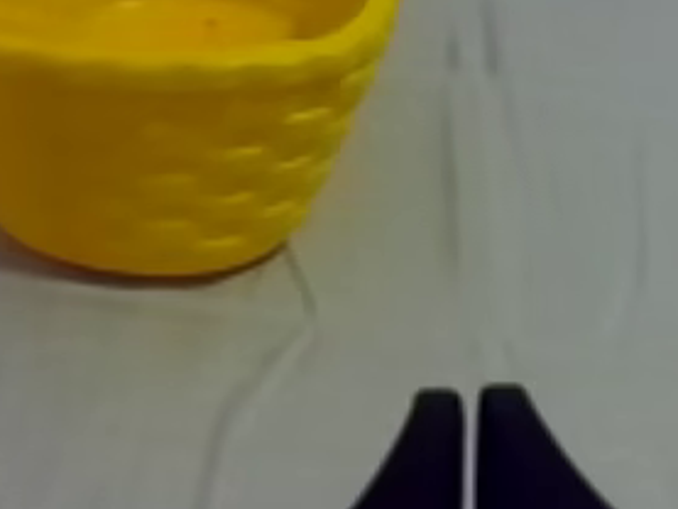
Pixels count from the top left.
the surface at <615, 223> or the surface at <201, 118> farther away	surface at <615, 223>
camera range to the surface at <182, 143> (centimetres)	32.5
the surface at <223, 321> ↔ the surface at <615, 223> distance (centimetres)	19.7
